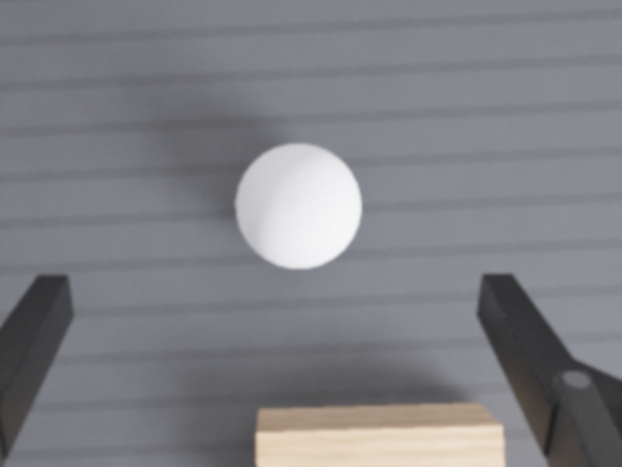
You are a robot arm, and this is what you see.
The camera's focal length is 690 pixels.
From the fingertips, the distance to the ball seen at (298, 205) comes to 4cm.
